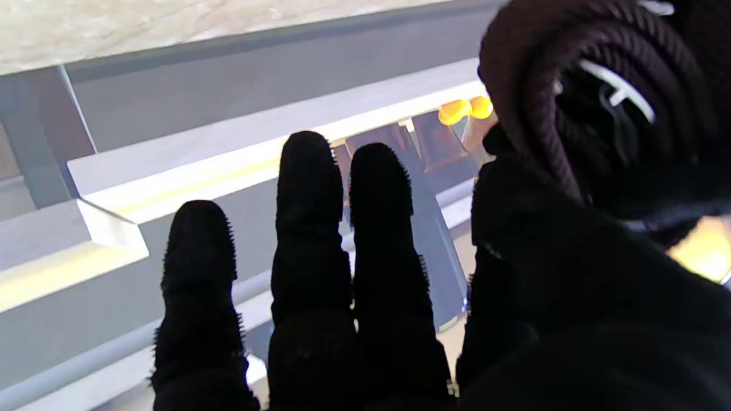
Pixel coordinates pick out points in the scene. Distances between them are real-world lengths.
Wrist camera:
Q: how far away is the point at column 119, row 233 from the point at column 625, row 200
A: About 382 mm
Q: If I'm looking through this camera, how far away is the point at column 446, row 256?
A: About 481 mm
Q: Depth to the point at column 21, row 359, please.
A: About 325 mm
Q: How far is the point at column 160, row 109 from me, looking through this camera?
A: About 380 mm
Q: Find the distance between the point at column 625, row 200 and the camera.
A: About 123 mm
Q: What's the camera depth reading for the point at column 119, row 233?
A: About 357 mm
